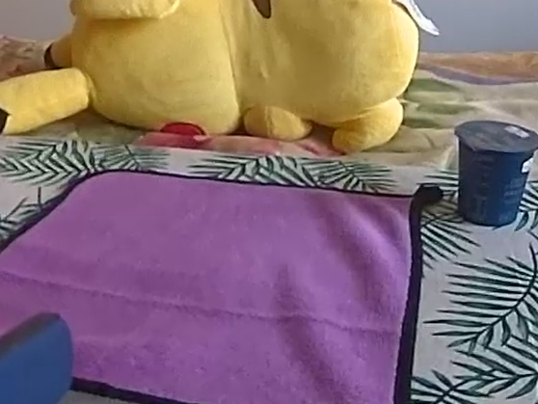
Going by the picture alone, is the dark blue cup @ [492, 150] up or down from the yellow plush toy? One word.
Answer: down
Which horizontal direction must the dark blue cup itself travel to be centred in the picture?
Answer: left
To bring the dark blue cup to the purple towel @ [261, 303], should the robot move it toward the left or the right side of the image?
Answer: left
Seen from the wrist camera, is moving the yellow plush toy toward the dark blue cup a move to the right or to the left?
Answer: right
Is the dark blue cup narrow enough for a parallel gripper with a 4 centimeters stroke?
Answer: nope
Imagine the robot picked up the purple towel @ [261, 303] and placed it at the yellow plush toy. Would it have moved the object closer to the camera or farther from the camera?
Answer: farther
